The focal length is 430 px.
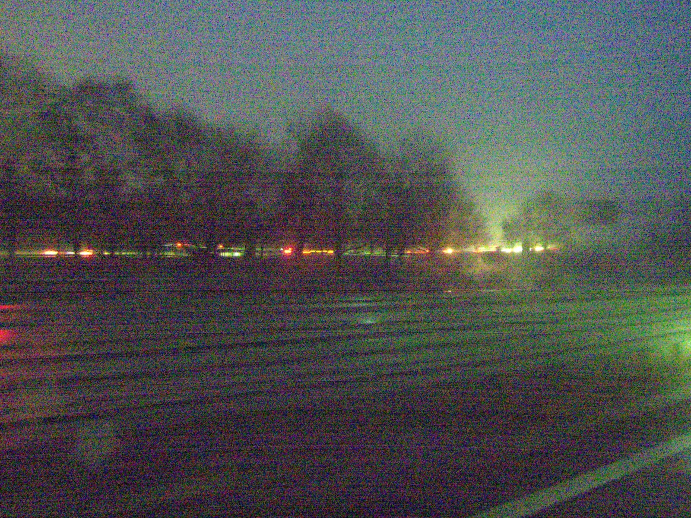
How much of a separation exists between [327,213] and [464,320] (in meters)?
33.7

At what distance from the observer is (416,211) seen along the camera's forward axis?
31.0 metres

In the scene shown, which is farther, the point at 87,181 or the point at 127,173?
the point at 127,173

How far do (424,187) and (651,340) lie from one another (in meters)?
29.3

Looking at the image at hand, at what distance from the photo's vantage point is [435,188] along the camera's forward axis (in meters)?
30.5

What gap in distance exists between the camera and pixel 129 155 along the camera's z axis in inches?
931

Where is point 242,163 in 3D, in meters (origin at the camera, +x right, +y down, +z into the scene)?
(-5.67, -5.02, 23.42)

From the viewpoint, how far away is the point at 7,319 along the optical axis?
88.6 inches

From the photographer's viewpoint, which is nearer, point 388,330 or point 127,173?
point 388,330

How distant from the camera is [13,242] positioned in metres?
43.5

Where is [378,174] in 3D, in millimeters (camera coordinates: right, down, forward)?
(2508, -6235, 32488)

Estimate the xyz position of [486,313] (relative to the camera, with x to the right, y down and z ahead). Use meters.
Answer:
(1.27, 0.47, 3.81)

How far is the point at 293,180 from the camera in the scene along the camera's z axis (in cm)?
2713

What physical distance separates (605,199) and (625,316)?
45558mm

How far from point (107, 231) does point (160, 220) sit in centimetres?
902

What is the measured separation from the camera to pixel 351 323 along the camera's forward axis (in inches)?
122

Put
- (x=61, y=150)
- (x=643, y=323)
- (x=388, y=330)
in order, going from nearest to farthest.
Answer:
(x=388, y=330) → (x=643, y=323) → (x=61, y=150)

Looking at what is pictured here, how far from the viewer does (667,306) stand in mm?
5701

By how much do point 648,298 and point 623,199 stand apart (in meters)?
45.1

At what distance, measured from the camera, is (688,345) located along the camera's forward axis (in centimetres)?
641

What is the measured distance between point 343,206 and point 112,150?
19833mm

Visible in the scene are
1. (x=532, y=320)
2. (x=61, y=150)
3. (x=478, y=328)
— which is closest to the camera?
(x=478, y=328)

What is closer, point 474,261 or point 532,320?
point 532,320
